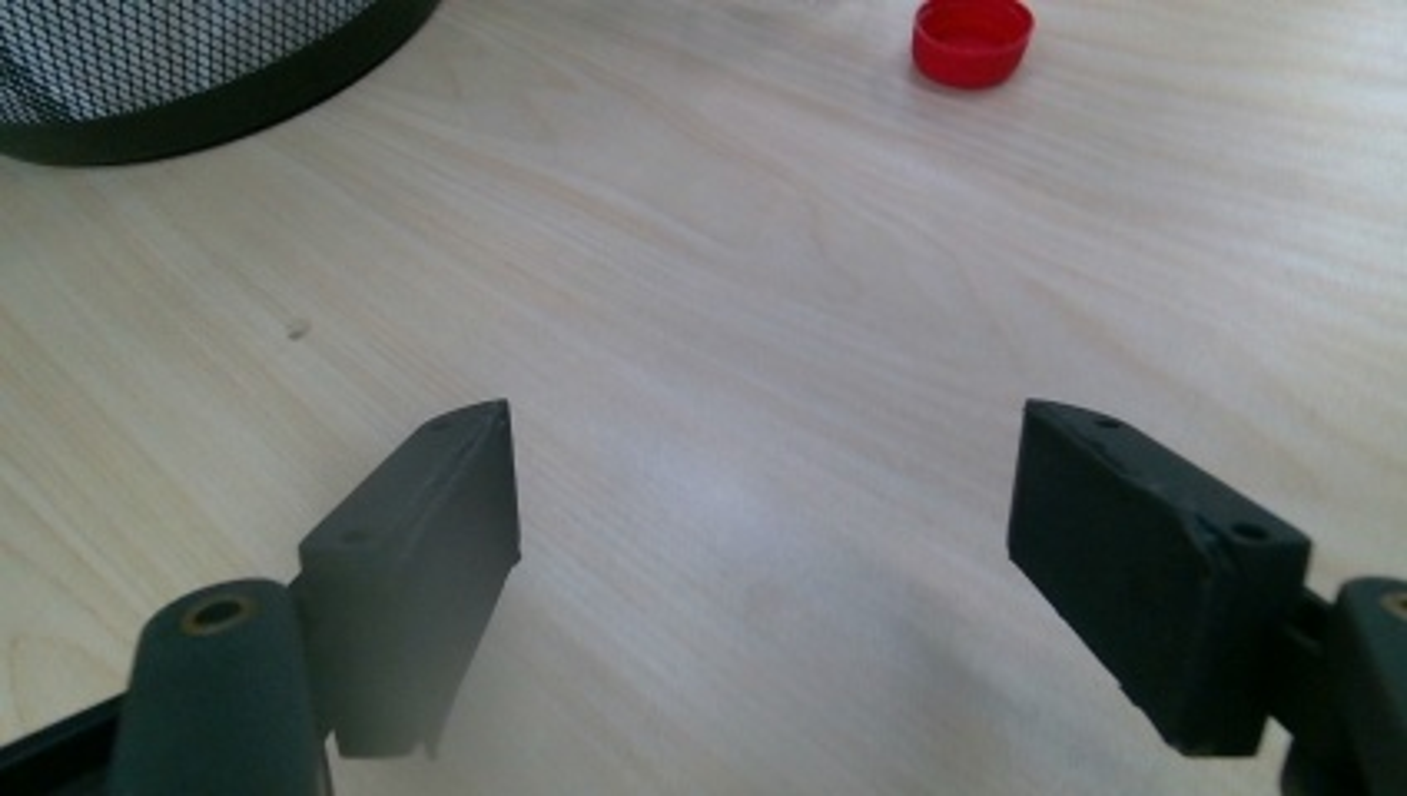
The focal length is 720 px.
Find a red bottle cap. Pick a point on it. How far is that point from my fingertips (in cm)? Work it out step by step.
Where the fingertips would meet: at (759, 439), depth ≈ 11.2 cm
Red bottle cap: at (970, 41), depth ≈ 21.6 cm
Ahead = object depth − fingertip depth = 21.6 − 11.2 = 10.4 cm
Right of the fingertips ≈ 7.2 cm
Down from the fingertips ≈ -11.4 cm
Total distance = √(ahead² + right² + down²) = √(10.4² + 7.2² + (-11.4)²) = 17.0 cm
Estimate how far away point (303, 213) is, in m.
0.204
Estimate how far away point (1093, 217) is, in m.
0.176
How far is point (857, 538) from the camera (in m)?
0.139
